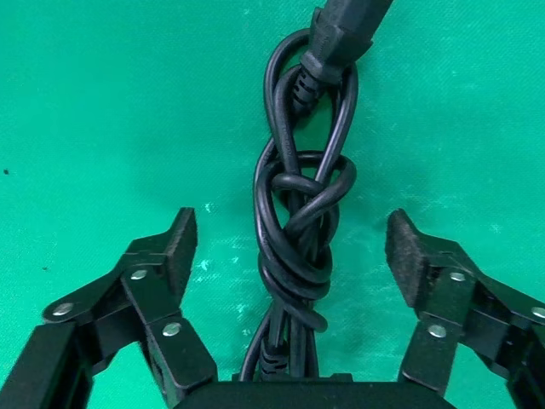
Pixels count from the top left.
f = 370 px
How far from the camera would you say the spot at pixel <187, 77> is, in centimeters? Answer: 17.0 cm
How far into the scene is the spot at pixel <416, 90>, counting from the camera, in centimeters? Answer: 16.6 cm
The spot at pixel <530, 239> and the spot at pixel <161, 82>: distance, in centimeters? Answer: 19.2 cm
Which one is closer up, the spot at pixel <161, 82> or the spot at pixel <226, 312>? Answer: the spot at pixel <161, 82>
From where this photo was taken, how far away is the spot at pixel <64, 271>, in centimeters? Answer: 19.8 cm
